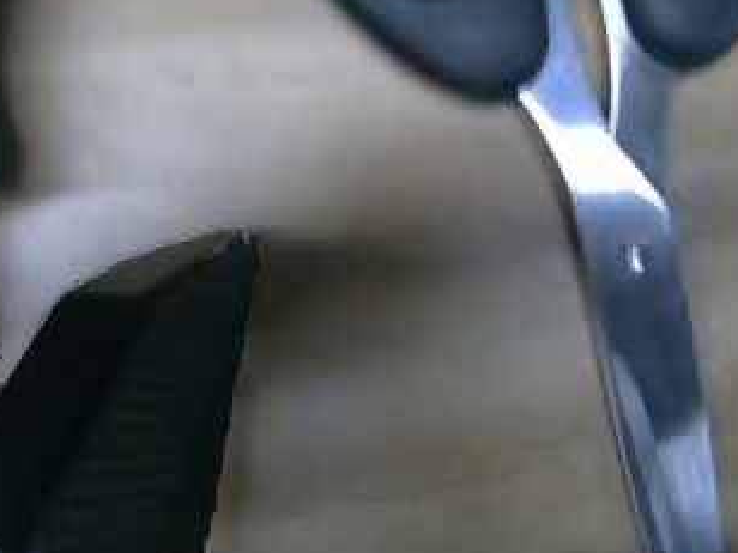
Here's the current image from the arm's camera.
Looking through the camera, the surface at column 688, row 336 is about 4in away.
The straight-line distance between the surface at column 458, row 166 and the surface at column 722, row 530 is 2in.
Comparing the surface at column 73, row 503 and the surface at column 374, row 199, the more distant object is the surface at column 374, row 199.
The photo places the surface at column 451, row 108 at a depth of 4in.
